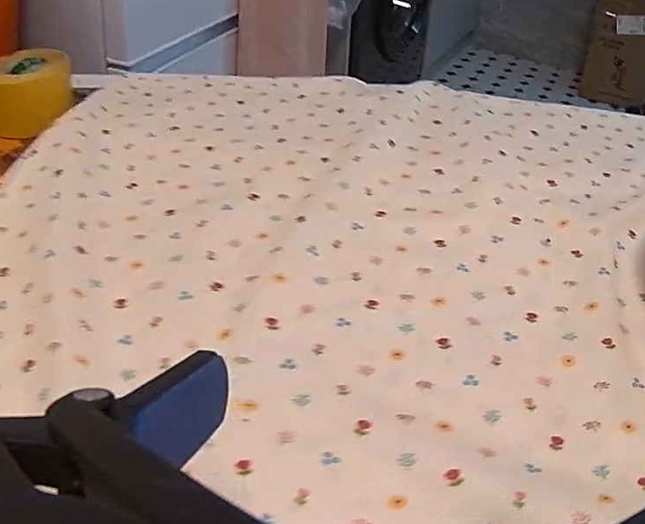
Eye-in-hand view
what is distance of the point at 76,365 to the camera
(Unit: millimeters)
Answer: roughly 291mm
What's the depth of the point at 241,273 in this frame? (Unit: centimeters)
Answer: roughly 36.7cm
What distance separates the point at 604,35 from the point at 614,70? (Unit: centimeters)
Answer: roughly 14.7cm
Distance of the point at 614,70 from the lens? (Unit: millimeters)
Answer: roughly 2284mm
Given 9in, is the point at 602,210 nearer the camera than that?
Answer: no
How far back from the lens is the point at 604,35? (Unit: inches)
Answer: roughly 88.2in
